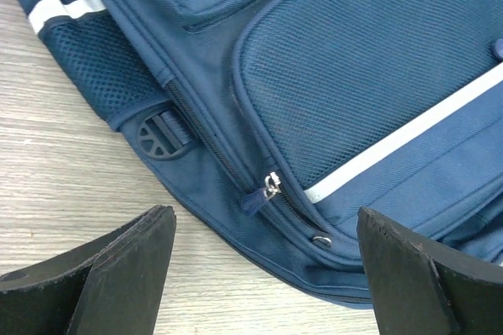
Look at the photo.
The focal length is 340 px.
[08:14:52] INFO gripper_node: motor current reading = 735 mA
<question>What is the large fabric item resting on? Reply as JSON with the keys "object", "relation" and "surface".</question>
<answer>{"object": "blue backpack", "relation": "on", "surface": "light wood-grain surface"}</answer>
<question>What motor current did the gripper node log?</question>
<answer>735 mA</answer>
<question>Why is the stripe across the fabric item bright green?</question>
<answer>The stripe isn't green; it is white or pale grey.</answer>
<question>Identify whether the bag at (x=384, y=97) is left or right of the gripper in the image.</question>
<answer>Right</answer>
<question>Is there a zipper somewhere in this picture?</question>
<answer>Yes, there is.</answer>
